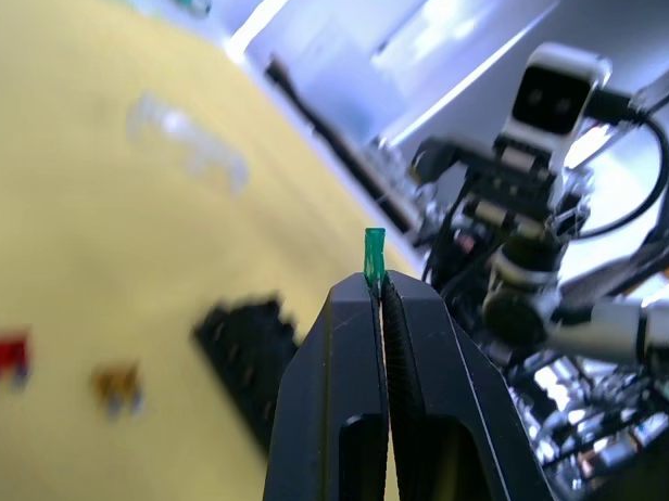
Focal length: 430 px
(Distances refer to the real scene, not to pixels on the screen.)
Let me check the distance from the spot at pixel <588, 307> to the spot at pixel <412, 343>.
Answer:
Around 43.3 centimetres, point to point.
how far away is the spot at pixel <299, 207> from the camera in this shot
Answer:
Roughly 43.8 centimetres.
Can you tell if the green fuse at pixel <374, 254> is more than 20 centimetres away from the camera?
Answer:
No.
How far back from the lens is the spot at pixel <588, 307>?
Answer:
Around 42.5 centimetres.
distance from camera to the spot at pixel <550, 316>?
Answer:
It's roughly 41.5 centimetres from the lens.
